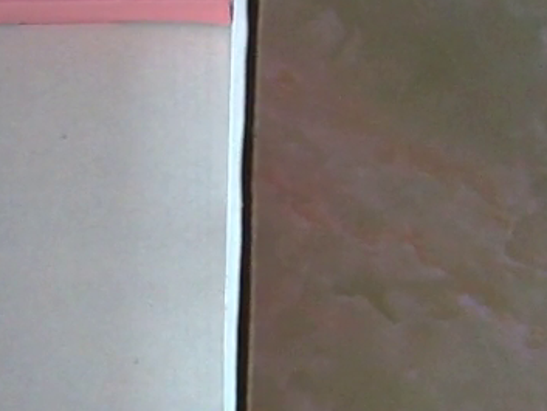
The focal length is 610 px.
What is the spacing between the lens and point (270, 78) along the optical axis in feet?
0.780

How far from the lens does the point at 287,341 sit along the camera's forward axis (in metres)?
0.245

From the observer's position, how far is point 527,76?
0.248 m

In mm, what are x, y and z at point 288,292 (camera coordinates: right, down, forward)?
(6, 35, 244)

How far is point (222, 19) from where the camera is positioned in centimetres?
22.7

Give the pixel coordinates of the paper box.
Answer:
(61, 238)

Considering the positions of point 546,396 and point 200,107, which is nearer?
point 200,107

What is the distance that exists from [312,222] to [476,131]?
75mm

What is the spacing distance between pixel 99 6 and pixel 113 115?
0.133 ft

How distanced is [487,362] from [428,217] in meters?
0.065

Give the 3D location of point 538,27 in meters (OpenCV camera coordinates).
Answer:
(0.104, -0.071, 0.248)

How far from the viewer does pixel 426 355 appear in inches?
9.90

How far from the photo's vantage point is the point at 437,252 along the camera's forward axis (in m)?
0.249

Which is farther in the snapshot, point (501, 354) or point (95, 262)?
point (501, 354)

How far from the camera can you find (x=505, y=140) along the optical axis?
0.249 meters

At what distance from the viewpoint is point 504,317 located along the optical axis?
254 mm

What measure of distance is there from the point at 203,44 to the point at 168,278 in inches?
3.64
